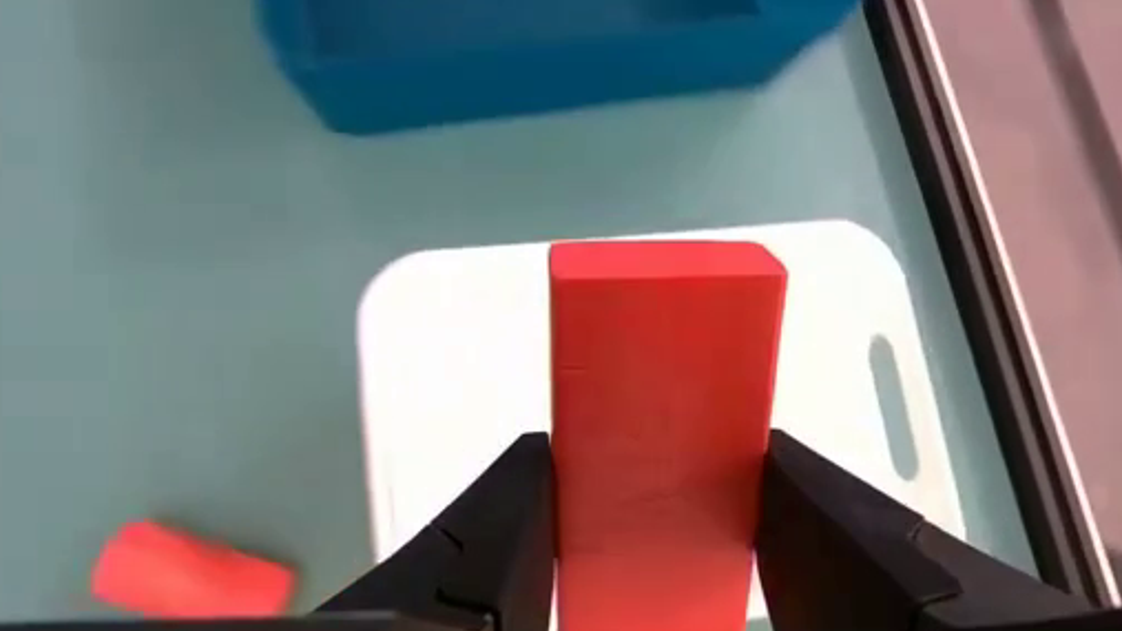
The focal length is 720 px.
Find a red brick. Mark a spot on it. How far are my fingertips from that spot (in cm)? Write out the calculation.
Where the fingertips would meet: at (667, 471), depth: about 10.9 cm
Red brick: at (660, 432), depth: about 9.2 cm
Ahead = object depth - fingertip depth = 9.2 - 10.9 = -1.7 cm
Right of the fingertips: about -0.2 cm
Down from the fingertips: about -0.8 cm
Total distance = sqrt(ahead^2 + right^2 + down^2) = sqrt((-1.7)^2 + (-0.2)^2 + (-0.8)^2) = 1.9 cm
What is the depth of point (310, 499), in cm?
28.7
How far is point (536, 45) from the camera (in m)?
0.28
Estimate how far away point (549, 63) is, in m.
0.29
